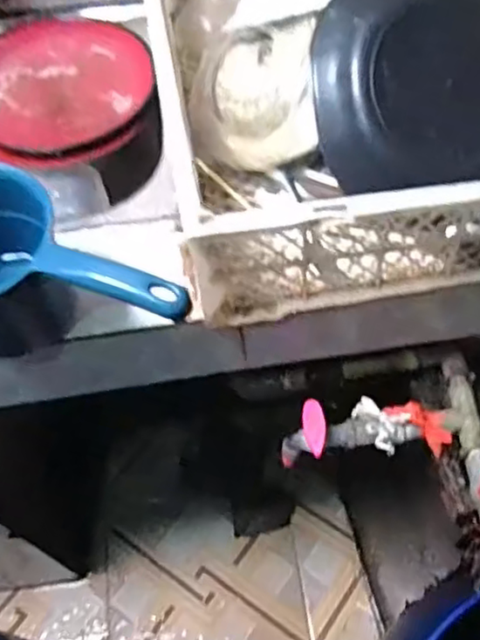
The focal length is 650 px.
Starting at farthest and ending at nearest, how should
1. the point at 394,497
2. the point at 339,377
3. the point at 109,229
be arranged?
the point at 394,497 > the point at 339,377 > the point at 109,229

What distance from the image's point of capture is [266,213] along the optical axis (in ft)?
1.680

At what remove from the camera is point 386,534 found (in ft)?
4.383

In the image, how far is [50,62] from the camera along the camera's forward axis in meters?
0.835

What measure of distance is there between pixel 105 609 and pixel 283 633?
1.224 feet

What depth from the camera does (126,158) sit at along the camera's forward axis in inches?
34.71

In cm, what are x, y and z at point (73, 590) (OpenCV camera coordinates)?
(-34.2, 56.9, 135.2)

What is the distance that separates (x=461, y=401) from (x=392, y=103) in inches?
12.86

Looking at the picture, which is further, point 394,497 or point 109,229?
point 394,497

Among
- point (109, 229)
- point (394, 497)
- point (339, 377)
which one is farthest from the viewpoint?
point (394, 497)

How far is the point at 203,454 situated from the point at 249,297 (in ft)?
2.952

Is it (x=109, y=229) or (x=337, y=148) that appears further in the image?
(x=109, y=229)

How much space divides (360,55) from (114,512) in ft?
3.628

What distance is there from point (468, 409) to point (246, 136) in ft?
1.236

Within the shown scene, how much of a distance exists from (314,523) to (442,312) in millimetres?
830

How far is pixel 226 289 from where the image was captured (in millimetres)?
604

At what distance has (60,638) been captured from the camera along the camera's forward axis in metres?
1.313

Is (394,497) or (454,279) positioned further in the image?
(394,497)

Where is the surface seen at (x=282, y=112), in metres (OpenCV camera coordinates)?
(0.044, -0.197, 0.644)

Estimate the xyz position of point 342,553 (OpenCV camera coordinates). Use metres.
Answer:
(0.224, 0.508, 1.352)

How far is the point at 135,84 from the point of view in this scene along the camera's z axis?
0.810 m

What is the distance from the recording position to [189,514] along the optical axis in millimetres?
1415

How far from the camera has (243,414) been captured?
144.7 centimetres
